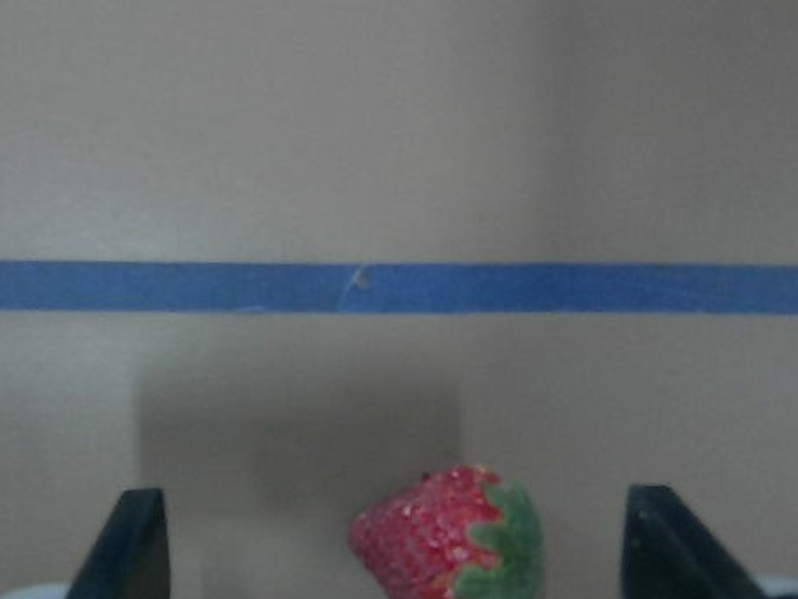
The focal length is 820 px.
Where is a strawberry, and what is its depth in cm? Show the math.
Pixel: (451, 545)
Edge pixels: (389, 597), (534, 516)
Apparent size = sqrt((534 - 389)^2 + (597 - 516)^2) = 166 px
Physical size ≈ 3.2 cm
Distance from the camera = focal length * physical size / apparent size = 820 * 3.2 / 166 = 15.8 cm
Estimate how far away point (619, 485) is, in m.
0.171
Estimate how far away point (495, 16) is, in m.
0.157
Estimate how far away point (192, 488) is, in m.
0.170
